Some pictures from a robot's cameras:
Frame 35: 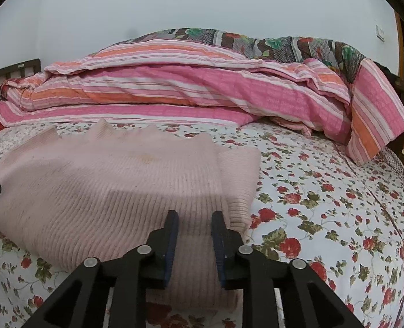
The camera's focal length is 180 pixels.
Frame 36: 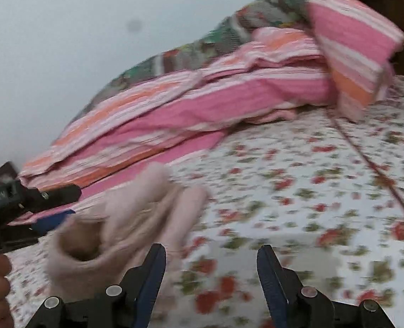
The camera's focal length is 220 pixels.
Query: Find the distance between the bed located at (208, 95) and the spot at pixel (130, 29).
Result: 0.470 m
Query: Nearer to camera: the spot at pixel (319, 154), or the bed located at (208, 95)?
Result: the spot at pixel (319, 154)
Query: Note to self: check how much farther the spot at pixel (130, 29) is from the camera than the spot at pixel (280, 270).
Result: 0.576 m
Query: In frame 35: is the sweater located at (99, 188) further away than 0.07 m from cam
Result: yes
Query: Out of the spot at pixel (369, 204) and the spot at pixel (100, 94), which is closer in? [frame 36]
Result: the spot at pixel (369, 204)
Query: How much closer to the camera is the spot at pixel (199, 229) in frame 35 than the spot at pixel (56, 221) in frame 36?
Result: 0.095 m
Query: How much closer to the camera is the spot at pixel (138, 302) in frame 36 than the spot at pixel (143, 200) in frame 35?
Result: 0.062 m
